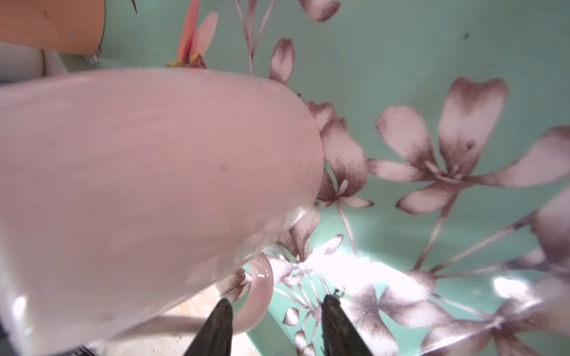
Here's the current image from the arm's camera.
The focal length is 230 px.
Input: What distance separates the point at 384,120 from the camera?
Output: 97 mm
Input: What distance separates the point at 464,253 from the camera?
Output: 93 mm
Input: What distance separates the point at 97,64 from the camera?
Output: 204 mm
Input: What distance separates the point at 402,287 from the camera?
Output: 108 mm
